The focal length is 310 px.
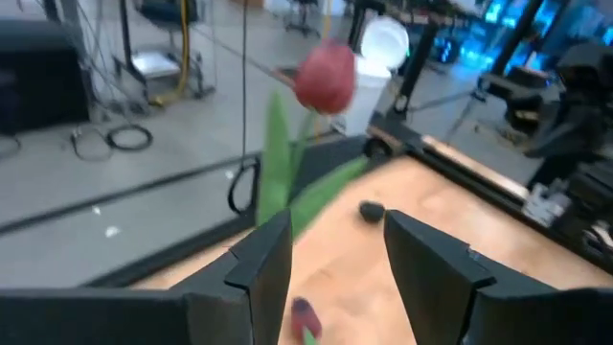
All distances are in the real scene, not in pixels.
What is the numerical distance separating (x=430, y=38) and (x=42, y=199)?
131.15 inches

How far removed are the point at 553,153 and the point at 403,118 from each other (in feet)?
10.13

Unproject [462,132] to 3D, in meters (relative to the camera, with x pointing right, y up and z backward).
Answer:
(1.666, 0.468, -3.365)

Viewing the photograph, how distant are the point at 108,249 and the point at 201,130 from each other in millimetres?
1169

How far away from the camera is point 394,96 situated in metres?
3.75

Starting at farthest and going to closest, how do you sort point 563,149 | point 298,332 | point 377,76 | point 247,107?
point 247,107 → point 377,76 → point 563,149 → point 298,332

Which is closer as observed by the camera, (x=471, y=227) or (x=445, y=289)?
(x=445, y=289)

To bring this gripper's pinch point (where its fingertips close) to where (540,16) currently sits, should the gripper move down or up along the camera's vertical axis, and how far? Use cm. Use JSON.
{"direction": "up", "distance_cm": 56.0}

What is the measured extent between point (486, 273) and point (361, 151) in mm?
741

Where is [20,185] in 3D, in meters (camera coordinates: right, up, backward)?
(-1.437, -0.048, -1.531)

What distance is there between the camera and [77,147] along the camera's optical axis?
6.068ft

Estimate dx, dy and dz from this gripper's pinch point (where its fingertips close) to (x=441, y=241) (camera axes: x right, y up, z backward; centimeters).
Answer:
(2.4, 0.2, 3.0)

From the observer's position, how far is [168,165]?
6.252 ft

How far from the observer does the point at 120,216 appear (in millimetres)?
1511

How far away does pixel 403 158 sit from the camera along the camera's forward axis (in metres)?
0.77

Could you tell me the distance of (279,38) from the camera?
16.709ft

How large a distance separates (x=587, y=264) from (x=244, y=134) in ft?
7.02

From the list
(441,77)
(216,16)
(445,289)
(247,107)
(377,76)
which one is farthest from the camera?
(441,77)

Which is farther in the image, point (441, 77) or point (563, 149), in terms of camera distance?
point (441, 77)

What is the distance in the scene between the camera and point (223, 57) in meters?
3.73

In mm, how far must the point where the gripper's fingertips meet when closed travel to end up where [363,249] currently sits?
396

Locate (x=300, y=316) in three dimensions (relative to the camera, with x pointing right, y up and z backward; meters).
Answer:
(-0.010, -0.155, -0.340)

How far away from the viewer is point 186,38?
2.70 meters

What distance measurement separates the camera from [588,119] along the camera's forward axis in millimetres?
363

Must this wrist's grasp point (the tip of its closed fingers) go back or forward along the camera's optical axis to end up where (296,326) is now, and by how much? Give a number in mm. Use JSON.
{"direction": "forward", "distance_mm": 229}

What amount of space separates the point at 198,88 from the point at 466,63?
4838 mm

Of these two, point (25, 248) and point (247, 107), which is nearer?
point (25, 248)
